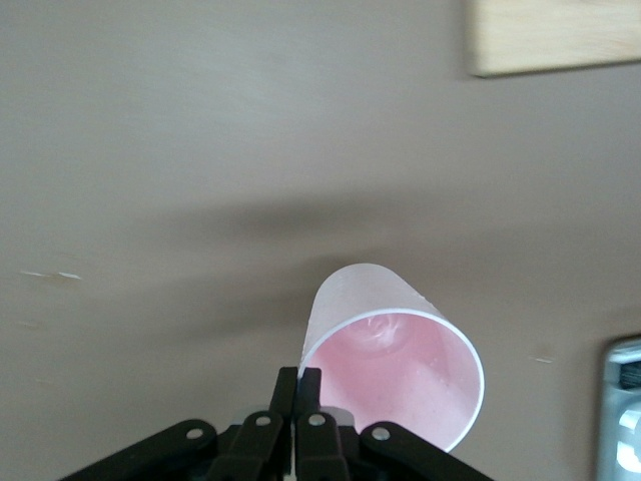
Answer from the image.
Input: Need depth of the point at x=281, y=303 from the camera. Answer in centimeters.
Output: The point at x=281, y=303 sits about 32.1 centimeters away.
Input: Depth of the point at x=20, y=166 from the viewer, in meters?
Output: I'd say 0.272 meters.
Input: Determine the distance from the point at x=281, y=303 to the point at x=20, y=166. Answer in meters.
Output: Estimated: 0.213 meters.
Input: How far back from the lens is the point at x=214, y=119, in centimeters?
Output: Approximately 28.0 centimeters.
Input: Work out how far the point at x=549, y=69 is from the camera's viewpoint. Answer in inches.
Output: I'd say 11.8 inches.
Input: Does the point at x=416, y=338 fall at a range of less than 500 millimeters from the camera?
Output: Yes
